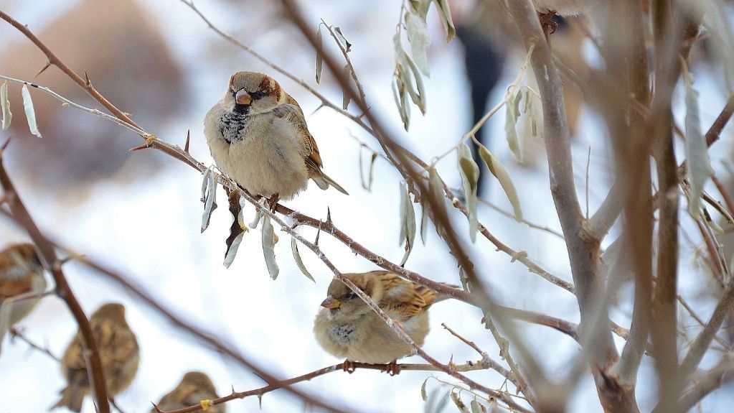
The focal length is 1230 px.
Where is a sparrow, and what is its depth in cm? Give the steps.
Location: (264, 140)
Endpoints: (227, 88), (303, 189)
Span in the image = √((303 - 227)² + (189 - 88)²) = 126 px
True span ≈ 11.2 cm
Depth = focal length × true span / span in the image = 1230 × 11.2 / 126 = 109.3 cm
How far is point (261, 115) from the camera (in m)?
1.107
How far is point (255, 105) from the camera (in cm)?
110.9
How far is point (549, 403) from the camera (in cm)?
39.0
